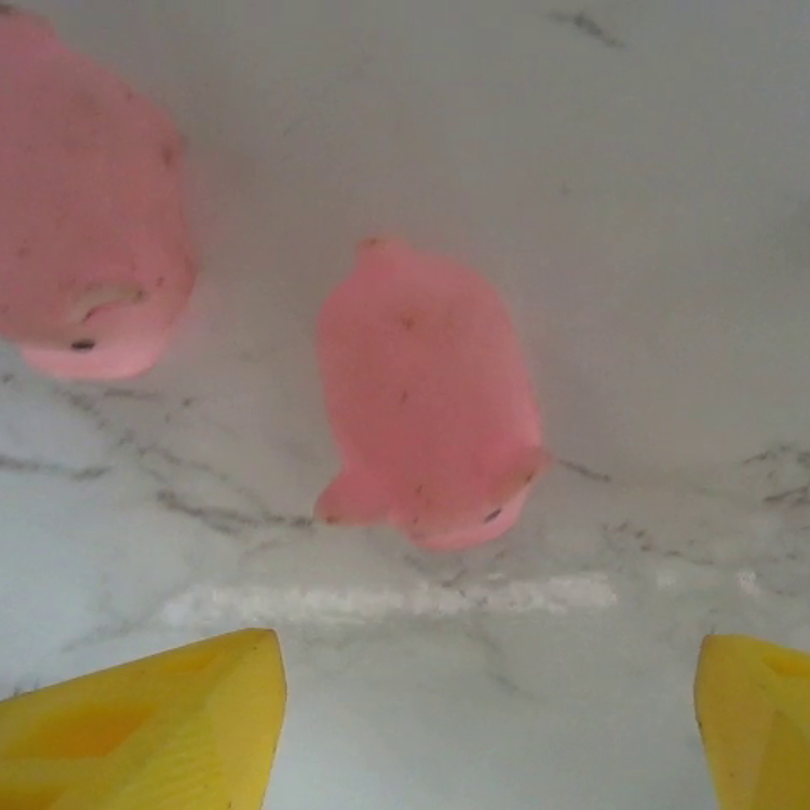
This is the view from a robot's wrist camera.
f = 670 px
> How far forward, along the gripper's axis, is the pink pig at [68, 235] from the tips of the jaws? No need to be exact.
Approximately 2 cm.
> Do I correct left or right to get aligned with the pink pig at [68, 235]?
Left.
